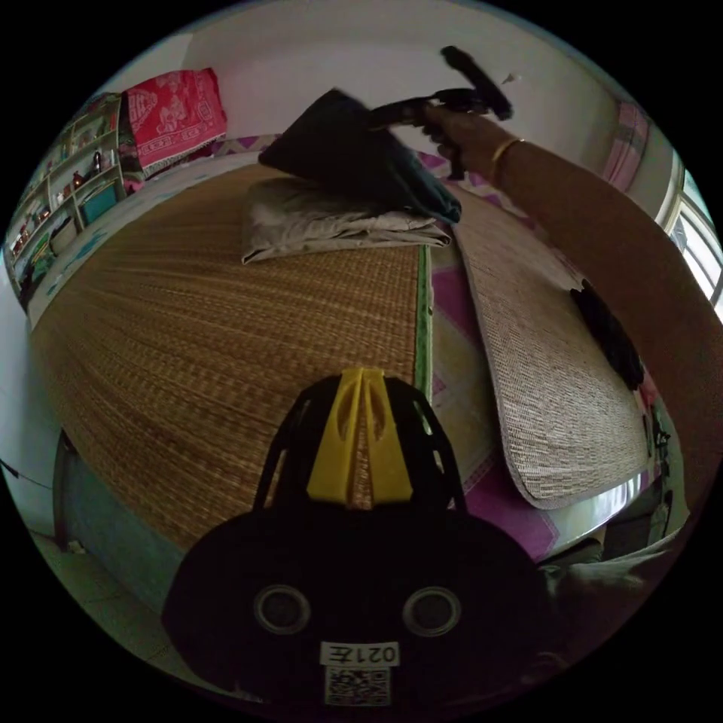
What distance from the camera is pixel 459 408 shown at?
274 millimetres

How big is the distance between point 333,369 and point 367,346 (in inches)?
2.10

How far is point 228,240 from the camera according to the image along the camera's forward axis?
13.07 inches

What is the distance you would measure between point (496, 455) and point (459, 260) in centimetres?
46.7

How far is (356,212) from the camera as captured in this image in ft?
1.242

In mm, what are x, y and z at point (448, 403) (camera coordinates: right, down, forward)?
(112, 45, 275)

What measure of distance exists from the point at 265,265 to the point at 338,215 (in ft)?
0.598

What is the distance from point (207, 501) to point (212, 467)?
33 millimetres

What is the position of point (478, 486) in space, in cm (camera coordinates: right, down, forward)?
(14.0, 14.4, 22.1)

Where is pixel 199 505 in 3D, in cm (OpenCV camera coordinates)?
(-15.2, 12.4, 13.7)

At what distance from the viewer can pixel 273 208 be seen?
34.8 cm

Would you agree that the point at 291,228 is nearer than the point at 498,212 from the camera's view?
Yes

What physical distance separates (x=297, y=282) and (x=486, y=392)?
32.8 centimetres

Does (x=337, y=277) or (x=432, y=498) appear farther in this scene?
(x=337, y=277)

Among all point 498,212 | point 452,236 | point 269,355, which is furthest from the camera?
point 498,212

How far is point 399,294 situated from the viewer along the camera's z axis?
0.326m

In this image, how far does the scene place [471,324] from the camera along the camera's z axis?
0.366 metres

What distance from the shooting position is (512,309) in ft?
1.343

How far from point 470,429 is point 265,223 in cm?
45.8

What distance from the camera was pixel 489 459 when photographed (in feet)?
0.792

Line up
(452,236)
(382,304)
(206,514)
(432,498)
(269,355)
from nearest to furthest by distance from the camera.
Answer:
1. (432,498)
2. (206,514)
3. (269,355)
4. (382,304)
5. (452,236)

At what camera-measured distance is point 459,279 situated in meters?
0.436

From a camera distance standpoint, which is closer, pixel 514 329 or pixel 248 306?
pixel 248 306
